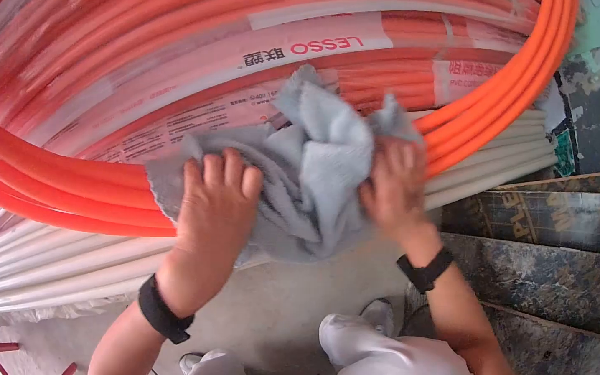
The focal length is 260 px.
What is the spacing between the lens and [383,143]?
0.946ft

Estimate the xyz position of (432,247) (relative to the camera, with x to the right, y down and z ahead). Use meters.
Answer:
(0.173, 0.074, 0.297)

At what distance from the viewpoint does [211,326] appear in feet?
1.541

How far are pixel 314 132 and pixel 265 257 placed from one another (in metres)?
0.169

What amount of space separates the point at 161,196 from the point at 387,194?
9.85 inches

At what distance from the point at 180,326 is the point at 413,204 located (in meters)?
0.291

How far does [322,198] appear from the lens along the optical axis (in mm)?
272

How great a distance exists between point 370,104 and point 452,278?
257 millimetres

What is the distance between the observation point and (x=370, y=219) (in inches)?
12.43

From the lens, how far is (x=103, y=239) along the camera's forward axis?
28.9 centimetres

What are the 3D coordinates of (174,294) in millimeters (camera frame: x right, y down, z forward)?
(-107, 88, 186)

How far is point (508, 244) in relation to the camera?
32.6 cm

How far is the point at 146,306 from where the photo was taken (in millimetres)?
178

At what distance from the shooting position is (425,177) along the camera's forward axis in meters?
0.317

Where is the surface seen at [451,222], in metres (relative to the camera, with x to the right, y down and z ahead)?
(0.342, 0.069, 0.507)

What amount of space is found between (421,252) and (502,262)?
0.671 ft

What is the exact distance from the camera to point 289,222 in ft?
0.916
